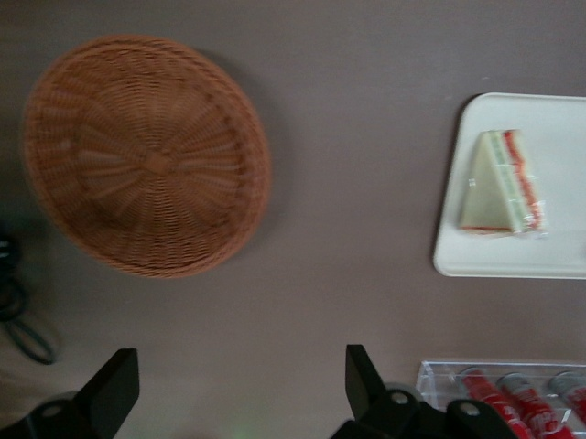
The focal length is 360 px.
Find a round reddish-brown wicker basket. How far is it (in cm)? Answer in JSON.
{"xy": [147, 156], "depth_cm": 46.3}
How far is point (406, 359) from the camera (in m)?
0.606
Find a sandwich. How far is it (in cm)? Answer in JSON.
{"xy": [501, 182], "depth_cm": 44.2}
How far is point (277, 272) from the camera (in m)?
0.540
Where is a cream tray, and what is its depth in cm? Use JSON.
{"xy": [558, 252], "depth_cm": 53.8}
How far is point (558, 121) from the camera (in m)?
0.468
